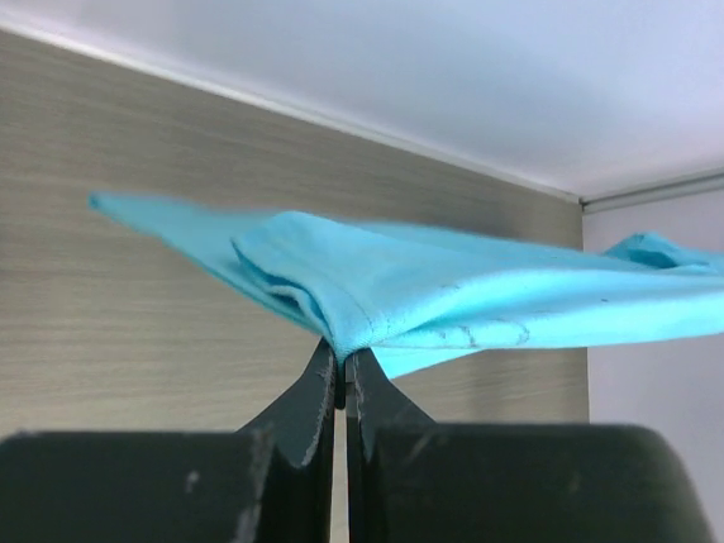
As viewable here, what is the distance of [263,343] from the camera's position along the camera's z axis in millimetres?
490

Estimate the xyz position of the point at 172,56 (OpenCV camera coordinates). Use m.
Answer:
(-0.168, -0.191, 0.440)

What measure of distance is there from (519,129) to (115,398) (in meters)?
0.533

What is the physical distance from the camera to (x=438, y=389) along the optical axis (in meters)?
0.631

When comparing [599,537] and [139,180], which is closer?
[599,537]

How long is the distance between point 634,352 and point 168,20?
849 mm

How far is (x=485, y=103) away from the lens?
54.3 cm

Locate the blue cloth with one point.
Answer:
(457, 289)

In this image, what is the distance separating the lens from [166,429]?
42.1cm

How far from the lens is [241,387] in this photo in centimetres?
47.1

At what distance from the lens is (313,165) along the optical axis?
545mm

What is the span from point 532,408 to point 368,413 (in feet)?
2.415

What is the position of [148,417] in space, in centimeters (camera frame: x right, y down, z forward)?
(-18.3, 12.5, 41.8)

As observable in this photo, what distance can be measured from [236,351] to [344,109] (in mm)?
285

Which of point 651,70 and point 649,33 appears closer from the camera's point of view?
point 649,33

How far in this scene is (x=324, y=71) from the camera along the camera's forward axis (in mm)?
473

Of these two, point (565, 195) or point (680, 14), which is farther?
point (565, 195)

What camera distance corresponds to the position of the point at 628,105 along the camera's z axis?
0.554 m
